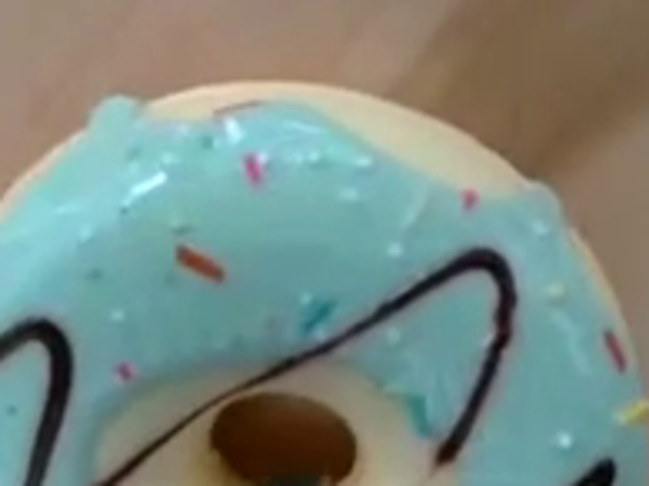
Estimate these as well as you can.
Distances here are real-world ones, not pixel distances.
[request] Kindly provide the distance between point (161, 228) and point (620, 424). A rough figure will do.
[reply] That's roughly 5 centimeters.
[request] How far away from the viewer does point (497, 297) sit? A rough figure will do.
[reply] It's 10 centimeters away.
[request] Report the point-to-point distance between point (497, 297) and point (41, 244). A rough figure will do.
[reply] Somewhere around 4 centimeters.
